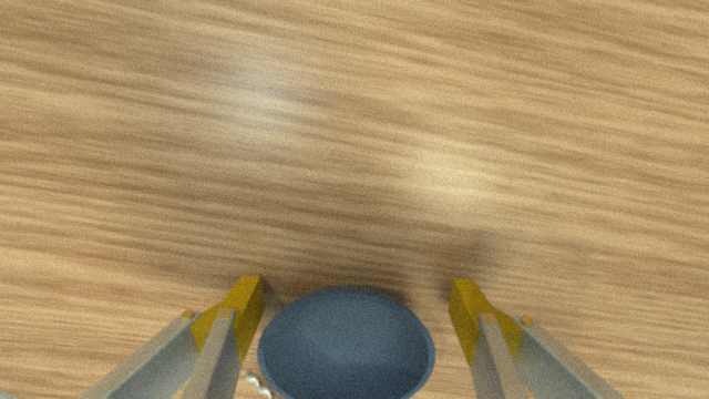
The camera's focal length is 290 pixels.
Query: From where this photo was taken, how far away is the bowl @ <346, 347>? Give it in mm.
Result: It's roughly 159 mm from the lens.
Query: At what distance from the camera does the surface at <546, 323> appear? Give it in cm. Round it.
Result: I'd estimate 16 cm.
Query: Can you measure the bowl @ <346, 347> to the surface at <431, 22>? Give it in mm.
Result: Approximately 157 mm.
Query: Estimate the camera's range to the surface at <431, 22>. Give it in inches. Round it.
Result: It's roughly 4 in from the lens.
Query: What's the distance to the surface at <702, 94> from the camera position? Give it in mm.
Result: The depth is 108 mm.
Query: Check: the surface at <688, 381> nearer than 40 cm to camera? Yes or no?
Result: yes
